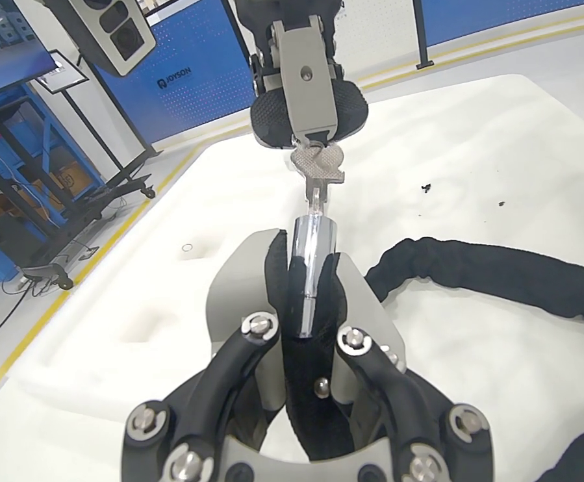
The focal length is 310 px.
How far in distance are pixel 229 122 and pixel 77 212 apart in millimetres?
1679

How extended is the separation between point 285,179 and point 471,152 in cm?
21.5

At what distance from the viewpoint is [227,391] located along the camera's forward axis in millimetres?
73

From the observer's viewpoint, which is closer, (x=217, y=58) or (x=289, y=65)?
(x=289, y=65)

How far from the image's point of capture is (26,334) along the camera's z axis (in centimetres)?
162.0

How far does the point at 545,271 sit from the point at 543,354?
4.9cm

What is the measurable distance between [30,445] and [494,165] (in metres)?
0.488

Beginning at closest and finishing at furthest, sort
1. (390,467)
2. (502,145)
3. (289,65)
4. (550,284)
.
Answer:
1. (390,467)
2. (289,65)
3. (550,284)
4. (502,145)

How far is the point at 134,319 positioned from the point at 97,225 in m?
2.714

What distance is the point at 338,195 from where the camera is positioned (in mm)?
368

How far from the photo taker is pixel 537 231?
0.229 meters

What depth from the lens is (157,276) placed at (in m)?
0.295

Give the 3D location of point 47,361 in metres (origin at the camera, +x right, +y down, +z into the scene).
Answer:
(-0.191, 0.093, 0.237)

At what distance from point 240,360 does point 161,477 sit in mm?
30

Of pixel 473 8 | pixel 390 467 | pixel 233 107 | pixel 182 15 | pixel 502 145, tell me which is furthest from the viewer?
pixel 233 107

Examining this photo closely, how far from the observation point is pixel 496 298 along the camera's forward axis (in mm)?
196

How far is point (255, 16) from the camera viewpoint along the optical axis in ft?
0.470

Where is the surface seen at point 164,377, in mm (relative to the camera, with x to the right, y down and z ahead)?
(-79, 84, 188)

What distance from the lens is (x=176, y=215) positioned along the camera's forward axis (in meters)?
0.382

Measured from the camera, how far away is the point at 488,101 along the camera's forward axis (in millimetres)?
434

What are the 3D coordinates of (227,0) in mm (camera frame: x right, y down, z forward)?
(-519, -1936, 2568)

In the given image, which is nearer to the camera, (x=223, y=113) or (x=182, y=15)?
(x=182, y=15)

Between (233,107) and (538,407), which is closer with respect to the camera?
(538,407)
